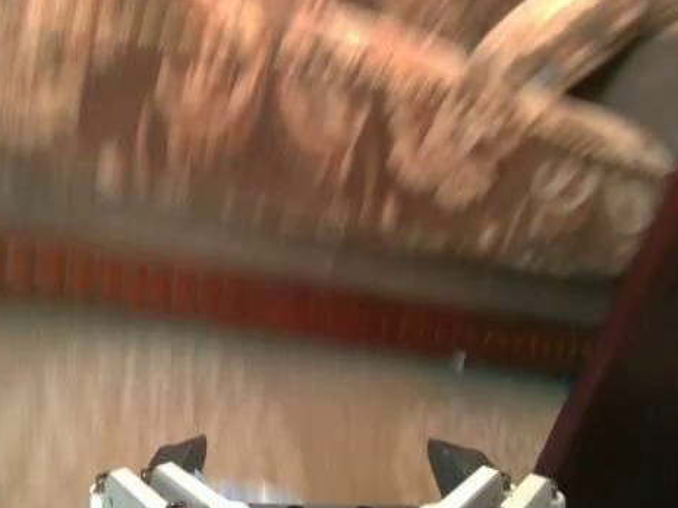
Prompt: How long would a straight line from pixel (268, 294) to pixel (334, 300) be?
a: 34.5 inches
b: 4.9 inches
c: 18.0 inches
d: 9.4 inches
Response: b: 4.9 inches

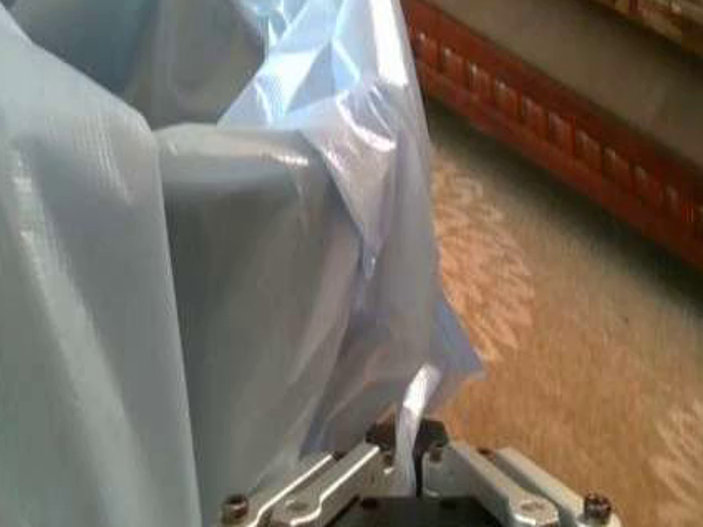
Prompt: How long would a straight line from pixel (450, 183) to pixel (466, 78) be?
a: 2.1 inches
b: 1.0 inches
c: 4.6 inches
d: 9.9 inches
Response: c: 4.6 inches

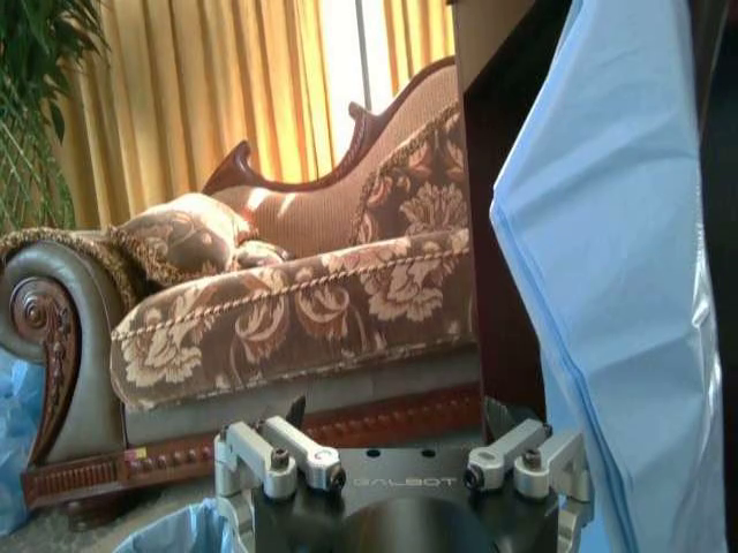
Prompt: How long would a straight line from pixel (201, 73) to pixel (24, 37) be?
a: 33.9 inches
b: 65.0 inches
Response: a: 33.9 inches

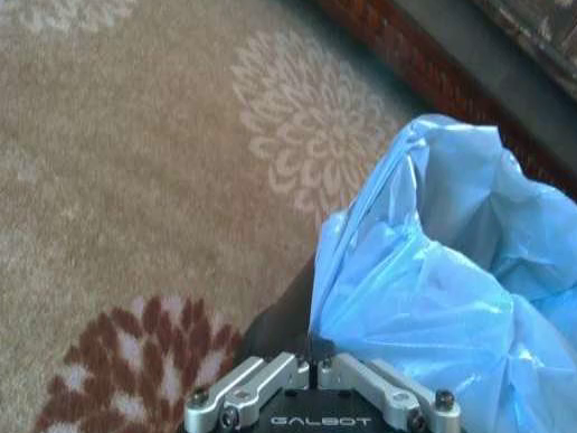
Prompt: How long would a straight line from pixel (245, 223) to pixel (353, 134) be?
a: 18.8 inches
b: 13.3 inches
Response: b: 13.3 inches

